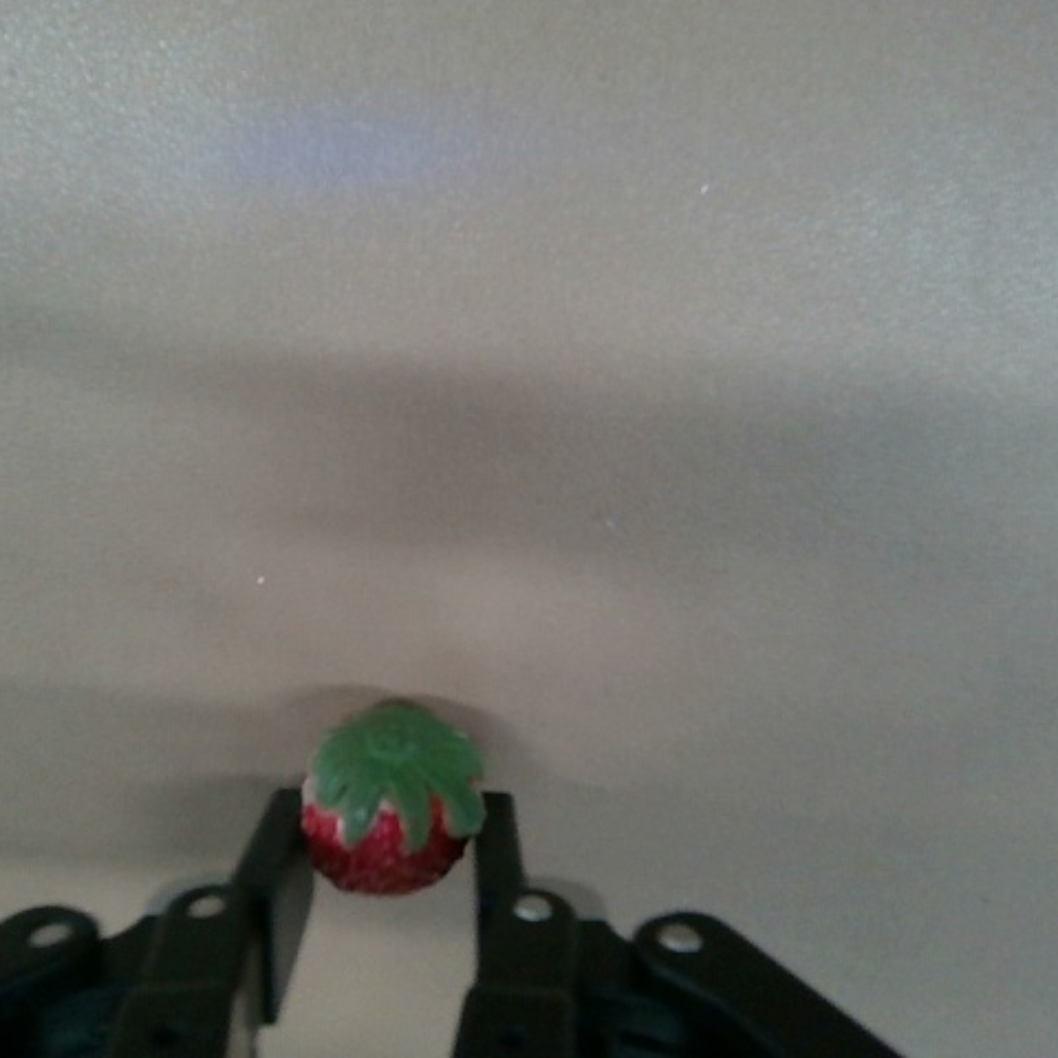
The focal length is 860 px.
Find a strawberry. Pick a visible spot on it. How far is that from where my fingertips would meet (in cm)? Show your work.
Where the fingertips would meet: pixel (396, 843), depth ≈ 16.4 cm
Strawberry: pixel (391, 803), depth ≈ 13.7 cm
Forward = object depth − fingertip depth = 13.7 − 16.4 = -2.7 cm
Right of the fingertips ≈ 0.1 cm
Down from the fingertips ≈ -1.6 cm
Total distance = √(forward² + right² + down²) = √((-2.7)² + 0.1² + (-1.6)²) = 3.1 cm
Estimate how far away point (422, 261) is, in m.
0.134
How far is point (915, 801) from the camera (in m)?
0.167
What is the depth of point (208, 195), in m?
0.130
